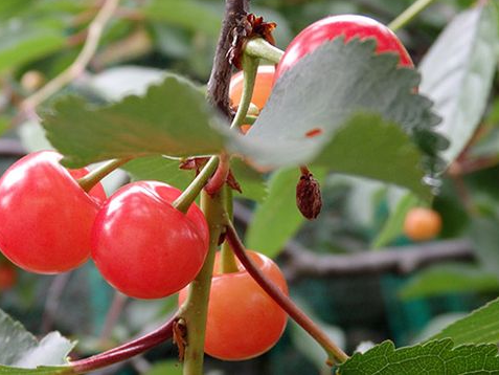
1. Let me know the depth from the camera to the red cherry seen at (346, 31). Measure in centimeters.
Somewhere near 20.3cm.
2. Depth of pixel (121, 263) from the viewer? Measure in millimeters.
About 199mm.
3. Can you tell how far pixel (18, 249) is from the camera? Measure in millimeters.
The depth is 207mm.
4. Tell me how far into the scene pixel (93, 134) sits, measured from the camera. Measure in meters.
I'd estimate 0.181m.
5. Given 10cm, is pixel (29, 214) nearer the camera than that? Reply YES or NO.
NO
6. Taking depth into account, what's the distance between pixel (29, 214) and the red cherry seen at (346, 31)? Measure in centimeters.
Straight line: 5.9cm.
